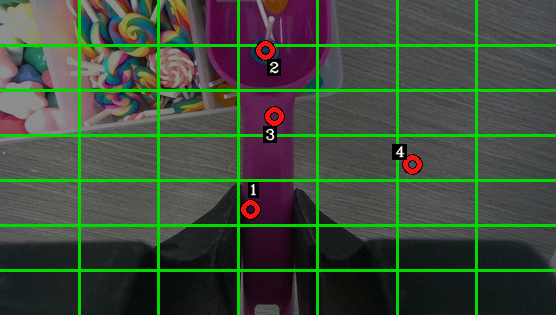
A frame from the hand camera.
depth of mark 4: 22 centimetres.
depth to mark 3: 12 centimetres.
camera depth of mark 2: 13 centimetres.
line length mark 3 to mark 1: 4 centimetres.
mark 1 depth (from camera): 12 centimetres.
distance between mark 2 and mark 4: 15 centimetres.
